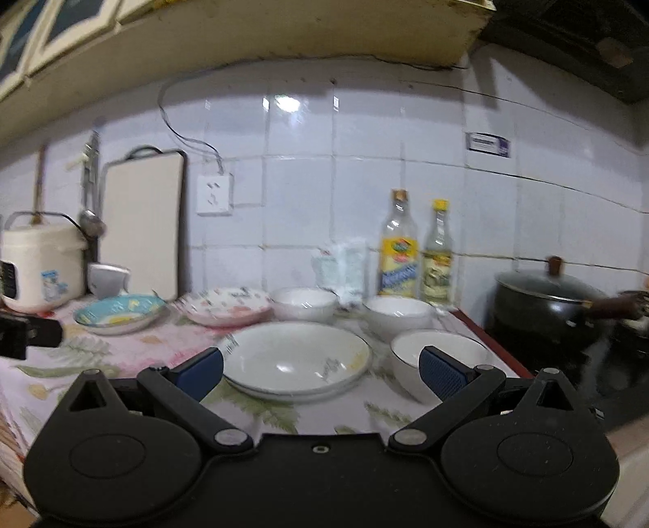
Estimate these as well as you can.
In this image, the depth of the spot at pixel (528,71) is roughly 0.553 meters.
Relative to the camera, the spot at pixel (505,390) sits at a depth of 0.074 meters.
The spot at pixel (365,295) has a depth from the camera of 0.646 meters.
Along the camera's viewing axis, the spot at pixel (285,58) is 0.591 meters out.
The spot at pixel (106,150) is at a depth of 0.644 meters.
